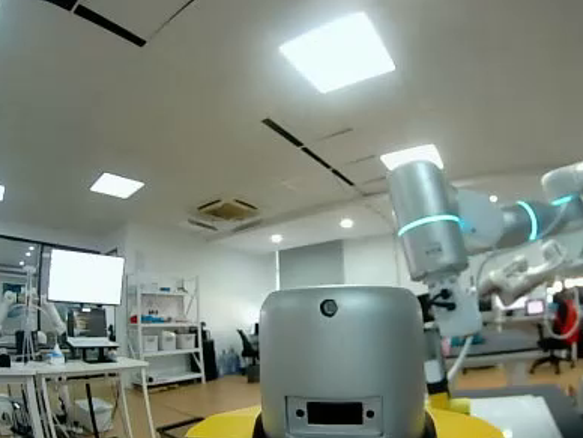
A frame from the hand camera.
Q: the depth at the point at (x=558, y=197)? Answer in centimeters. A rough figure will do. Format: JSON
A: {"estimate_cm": 57}
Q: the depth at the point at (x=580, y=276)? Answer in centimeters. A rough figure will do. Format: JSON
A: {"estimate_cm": 129}
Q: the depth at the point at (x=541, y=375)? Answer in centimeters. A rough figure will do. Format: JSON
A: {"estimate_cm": 255}
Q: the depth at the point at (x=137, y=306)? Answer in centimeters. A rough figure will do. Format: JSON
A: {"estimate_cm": 404}
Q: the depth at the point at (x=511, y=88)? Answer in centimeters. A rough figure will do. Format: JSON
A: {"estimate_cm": 200}
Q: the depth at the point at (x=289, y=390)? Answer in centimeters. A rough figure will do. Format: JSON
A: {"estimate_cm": 7}
